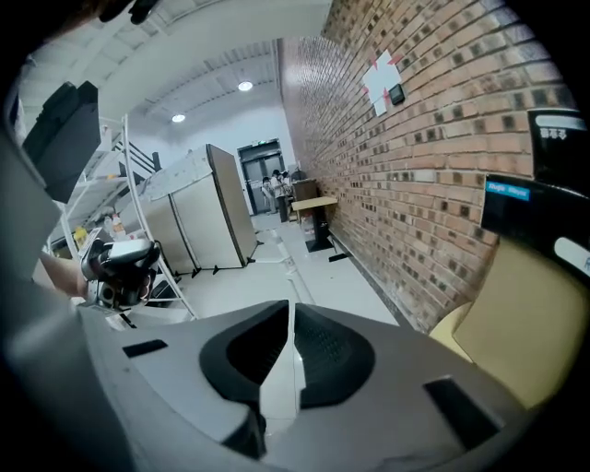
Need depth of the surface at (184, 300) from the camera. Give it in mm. 979 millimeters
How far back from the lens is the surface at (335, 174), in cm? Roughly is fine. 158 centimeters
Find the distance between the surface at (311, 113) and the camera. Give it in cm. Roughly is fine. 174 centimeters
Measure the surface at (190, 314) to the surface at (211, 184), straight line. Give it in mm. 1481 millimeters
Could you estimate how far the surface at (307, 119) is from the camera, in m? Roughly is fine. 2.04 meters
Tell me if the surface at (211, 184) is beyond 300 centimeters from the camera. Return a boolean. false
